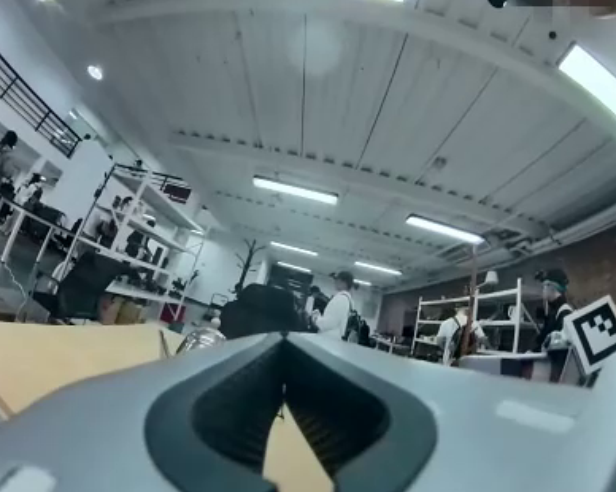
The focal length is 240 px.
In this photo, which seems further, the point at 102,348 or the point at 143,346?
the point at 143,346

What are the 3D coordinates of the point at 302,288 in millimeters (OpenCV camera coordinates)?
(-92, 733, 4156)

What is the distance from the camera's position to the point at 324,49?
3.520 feet

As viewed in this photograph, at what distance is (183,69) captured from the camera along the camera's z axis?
4.281 ft

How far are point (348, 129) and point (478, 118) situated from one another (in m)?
0.89

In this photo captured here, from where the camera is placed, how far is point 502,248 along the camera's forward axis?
2.38 m

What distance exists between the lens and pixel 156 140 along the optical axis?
197.3cm

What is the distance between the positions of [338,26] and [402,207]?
194.3 cm

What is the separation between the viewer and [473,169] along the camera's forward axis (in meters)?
1.68

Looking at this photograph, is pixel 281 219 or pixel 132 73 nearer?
pixel 132 73

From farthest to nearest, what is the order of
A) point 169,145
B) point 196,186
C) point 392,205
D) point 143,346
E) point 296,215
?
point 296,215
point 196,186
point 392,205
point 169,145
point 143,346

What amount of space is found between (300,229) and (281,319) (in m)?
2.81

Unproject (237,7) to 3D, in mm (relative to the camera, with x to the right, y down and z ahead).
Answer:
(-305, -1094, 768)

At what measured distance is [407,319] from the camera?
383.4 centimetres

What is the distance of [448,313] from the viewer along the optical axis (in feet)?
10.98

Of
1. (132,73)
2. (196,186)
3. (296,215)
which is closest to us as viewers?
(132,73)

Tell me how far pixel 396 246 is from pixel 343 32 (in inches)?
113.59

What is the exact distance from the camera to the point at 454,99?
1170 mm

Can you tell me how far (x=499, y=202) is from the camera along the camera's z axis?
1956mm

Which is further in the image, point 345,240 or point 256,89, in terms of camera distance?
point 345,240

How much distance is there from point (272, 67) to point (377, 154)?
104.4 cm

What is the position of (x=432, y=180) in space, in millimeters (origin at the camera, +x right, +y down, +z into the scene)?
(1099, -559, 1952)

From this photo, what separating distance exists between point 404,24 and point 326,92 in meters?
0.69
